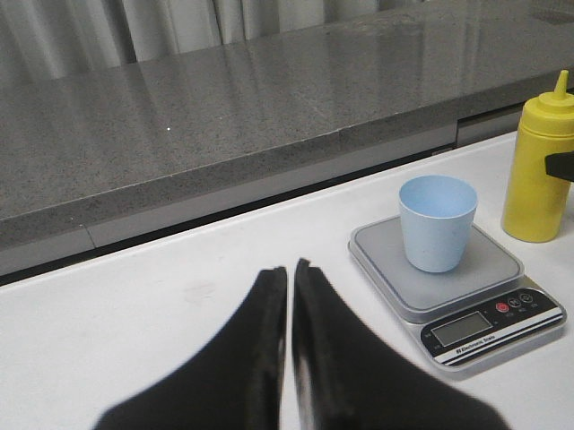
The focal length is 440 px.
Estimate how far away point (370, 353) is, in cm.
7.3
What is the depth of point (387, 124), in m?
0.667
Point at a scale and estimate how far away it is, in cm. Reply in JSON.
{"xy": [469, 313], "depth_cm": 43.5}
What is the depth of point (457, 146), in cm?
75.6
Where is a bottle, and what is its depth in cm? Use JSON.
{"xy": [536, 194], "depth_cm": 49.6}
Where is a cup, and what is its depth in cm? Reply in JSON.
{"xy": [437, 203], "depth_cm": 47.2}
